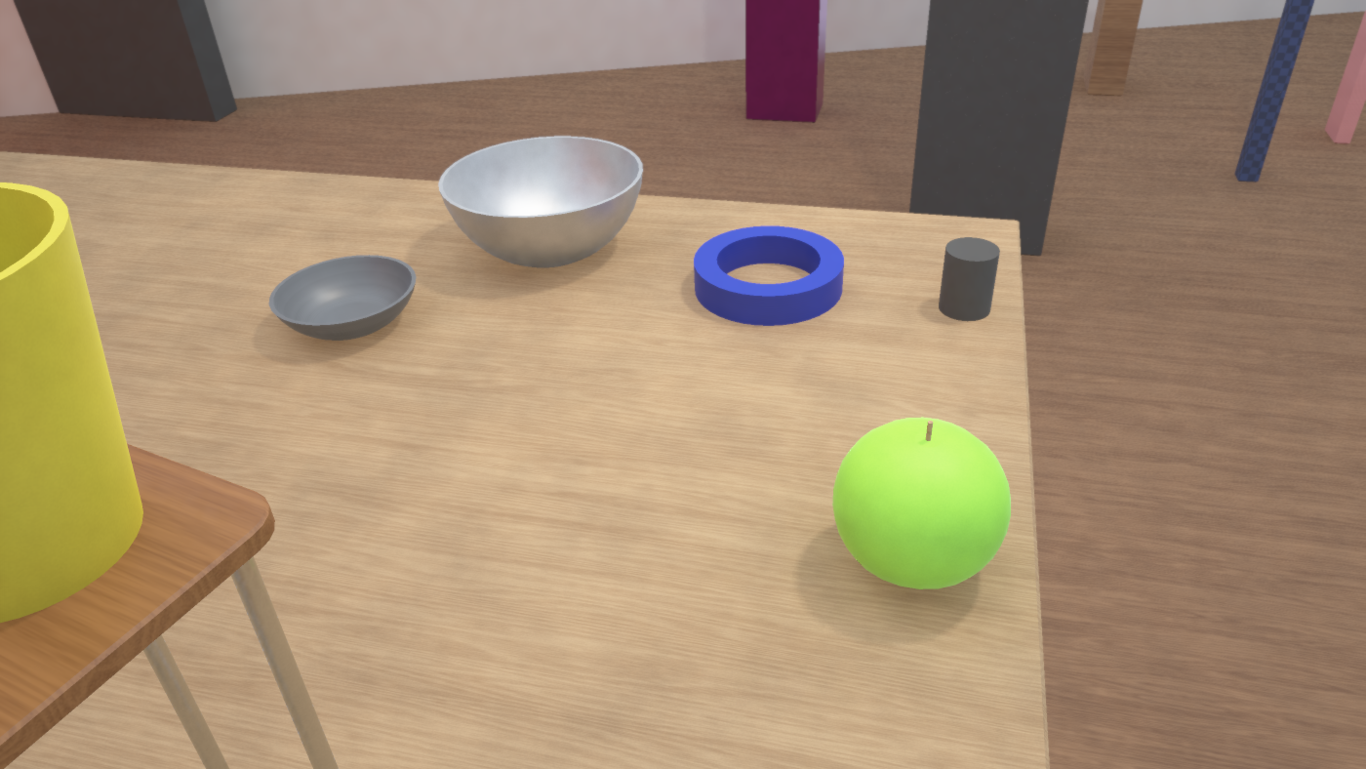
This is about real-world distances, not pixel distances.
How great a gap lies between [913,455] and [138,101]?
11.627 ft

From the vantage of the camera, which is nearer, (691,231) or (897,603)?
(897,603)

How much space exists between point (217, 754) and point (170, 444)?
0.922ft

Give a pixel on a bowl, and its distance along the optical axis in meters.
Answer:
(543,190), 0.842 meters

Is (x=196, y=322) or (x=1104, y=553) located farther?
(x=1104, y=553)

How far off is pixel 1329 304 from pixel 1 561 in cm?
235.2

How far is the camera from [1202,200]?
2.463m

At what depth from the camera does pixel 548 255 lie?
73.8cm

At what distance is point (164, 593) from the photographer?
0.253 m

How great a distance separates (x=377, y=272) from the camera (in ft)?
2.437

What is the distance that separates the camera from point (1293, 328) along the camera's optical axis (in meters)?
1.969

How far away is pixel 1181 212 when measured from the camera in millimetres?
2414

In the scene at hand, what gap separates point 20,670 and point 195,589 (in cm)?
4.1

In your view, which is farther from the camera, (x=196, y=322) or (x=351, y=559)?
(x=196, y=322)

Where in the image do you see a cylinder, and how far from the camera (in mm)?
[968,278], 669 mm

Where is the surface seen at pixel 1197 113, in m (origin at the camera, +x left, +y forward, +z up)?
(-1.543, 2.951, 0.811)

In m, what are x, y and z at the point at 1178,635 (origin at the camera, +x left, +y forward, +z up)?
(-0.679, 1.350, -0.345)

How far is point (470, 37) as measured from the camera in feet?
11.216

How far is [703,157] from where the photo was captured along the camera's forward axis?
2.825 meters
